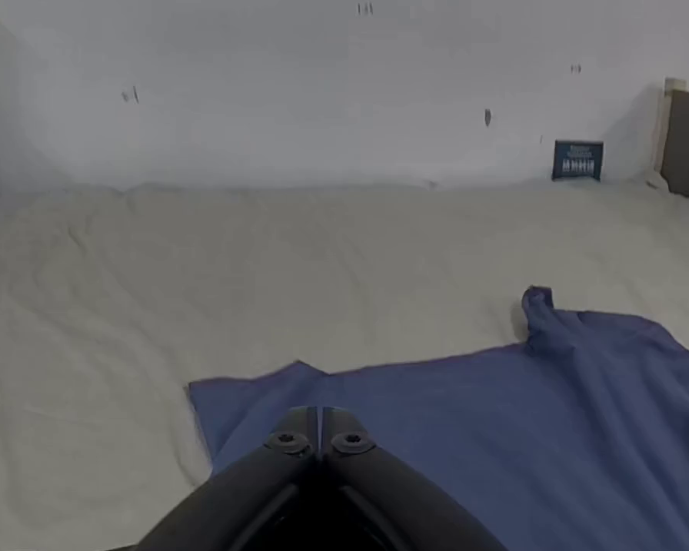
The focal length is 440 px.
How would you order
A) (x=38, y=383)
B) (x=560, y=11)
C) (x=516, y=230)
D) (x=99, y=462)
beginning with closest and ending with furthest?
(x=99, y=462) < (x=38, y=383) < (x=516, y=230) < (x=560, y=11)

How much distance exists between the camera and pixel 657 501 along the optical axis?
1.022 ft

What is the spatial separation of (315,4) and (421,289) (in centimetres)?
77.4

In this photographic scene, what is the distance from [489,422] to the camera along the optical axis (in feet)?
1.370

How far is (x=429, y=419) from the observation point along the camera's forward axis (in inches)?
16.65

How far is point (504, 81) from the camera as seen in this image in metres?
1.054

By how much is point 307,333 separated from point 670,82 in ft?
4.220

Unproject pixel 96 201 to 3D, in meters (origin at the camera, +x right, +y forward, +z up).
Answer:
(-0.618, 0.965, 0.170)

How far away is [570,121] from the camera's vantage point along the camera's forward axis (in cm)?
111.1

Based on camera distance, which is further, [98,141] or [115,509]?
[98,141]

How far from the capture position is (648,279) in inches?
25.06

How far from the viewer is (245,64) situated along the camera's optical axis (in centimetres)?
100.5

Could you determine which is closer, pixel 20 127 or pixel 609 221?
pixel 609 221

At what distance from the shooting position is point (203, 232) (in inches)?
32.10

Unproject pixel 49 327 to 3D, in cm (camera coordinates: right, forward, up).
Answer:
(-40.2, 51.3, -8.4)

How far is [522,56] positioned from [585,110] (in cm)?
26.1

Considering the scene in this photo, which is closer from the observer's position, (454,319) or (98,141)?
(454,319)

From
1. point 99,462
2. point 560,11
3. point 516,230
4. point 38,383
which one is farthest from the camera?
point 560,11

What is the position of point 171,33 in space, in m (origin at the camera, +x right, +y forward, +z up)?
(-0.449, 0.951, 0.618)

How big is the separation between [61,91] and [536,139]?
1.375 m

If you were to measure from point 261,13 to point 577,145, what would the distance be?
96.9cm

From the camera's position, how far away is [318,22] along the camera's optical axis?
965 millimetres

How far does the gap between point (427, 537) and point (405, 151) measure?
114.4 centimetres
